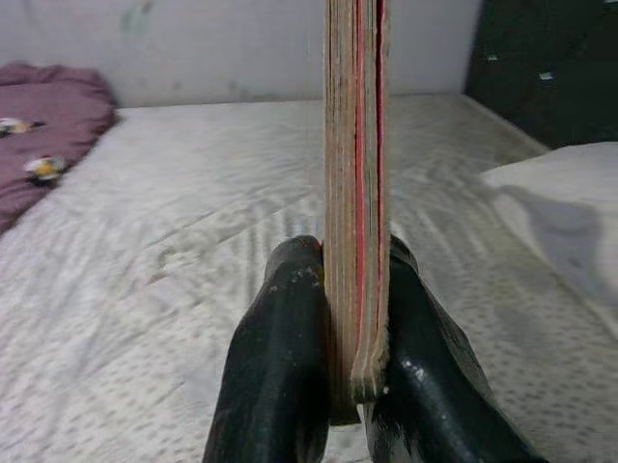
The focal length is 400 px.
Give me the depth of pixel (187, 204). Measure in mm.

roughly 813mm

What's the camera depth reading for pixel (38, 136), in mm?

roughly 1031mm

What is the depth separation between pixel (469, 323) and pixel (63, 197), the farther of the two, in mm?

roughly 304mm

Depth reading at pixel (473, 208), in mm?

roughly 796mm

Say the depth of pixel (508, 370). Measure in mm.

roughly 486mm

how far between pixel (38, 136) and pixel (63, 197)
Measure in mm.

roughly 307mm

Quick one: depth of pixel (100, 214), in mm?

roughly 790mm

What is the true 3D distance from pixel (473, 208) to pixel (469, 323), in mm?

roughly 321mm

